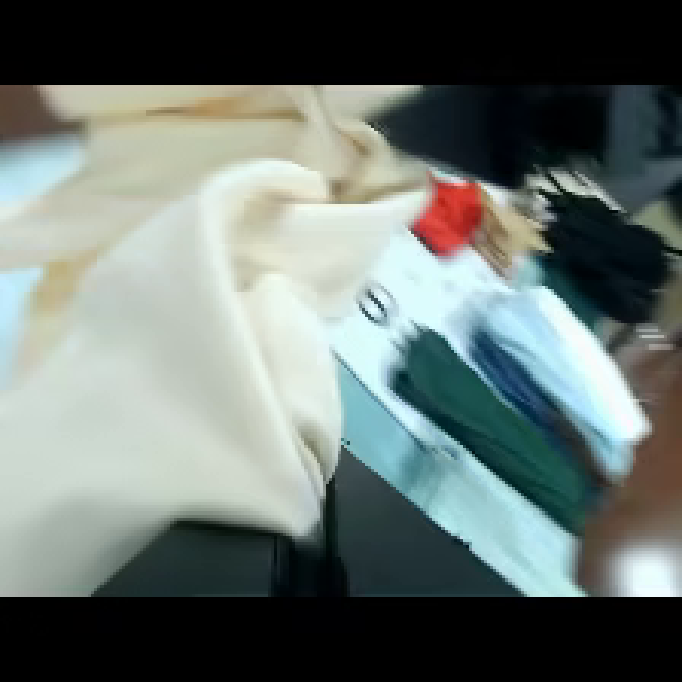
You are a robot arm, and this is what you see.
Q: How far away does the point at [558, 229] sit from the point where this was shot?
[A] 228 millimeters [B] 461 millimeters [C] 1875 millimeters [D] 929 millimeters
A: C
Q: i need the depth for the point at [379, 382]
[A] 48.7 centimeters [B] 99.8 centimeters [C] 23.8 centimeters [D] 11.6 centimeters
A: B
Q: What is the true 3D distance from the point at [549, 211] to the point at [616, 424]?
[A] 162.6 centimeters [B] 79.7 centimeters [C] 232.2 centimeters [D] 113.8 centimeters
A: B
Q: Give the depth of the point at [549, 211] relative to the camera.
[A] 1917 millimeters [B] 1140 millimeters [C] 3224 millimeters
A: A
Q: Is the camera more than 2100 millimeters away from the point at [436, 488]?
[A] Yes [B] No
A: B
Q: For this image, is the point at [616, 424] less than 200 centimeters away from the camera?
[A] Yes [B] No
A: A
